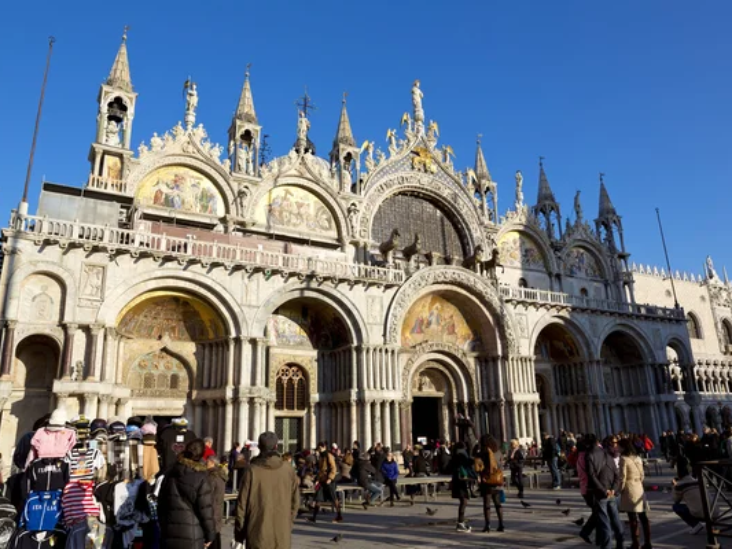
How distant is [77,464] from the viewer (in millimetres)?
5644

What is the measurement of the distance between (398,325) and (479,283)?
5088 millimetres

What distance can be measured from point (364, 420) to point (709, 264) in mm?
45951

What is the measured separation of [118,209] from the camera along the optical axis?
20.3 m

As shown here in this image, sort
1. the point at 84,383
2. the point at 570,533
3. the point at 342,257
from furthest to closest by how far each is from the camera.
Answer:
the point at 342,257
the point at 84,383
the point at 570,533

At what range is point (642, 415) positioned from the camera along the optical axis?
105ft

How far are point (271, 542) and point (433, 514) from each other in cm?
744

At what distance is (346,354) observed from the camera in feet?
76.2

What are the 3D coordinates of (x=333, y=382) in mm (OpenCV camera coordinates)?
(-1372, 4505, 23704)

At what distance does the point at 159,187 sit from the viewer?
2271cm

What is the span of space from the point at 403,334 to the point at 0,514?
21651mm

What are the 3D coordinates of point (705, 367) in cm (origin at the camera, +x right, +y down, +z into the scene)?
(2684, 733, 4404)

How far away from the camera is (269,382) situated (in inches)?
877

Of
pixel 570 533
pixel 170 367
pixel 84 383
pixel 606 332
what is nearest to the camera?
pixel 570 533

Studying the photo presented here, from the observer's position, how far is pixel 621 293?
34.7 m

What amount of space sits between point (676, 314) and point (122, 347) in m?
30.8

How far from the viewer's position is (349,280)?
75.6 ft

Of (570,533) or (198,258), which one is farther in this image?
(198,258)

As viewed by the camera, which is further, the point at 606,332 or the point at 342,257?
the point at 606,332

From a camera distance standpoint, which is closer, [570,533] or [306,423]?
[570,533]

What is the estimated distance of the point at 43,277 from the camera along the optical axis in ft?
59.0

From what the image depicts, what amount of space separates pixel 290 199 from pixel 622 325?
19.9 m

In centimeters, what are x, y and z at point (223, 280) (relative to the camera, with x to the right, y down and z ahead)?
(-513, 22, 2050)
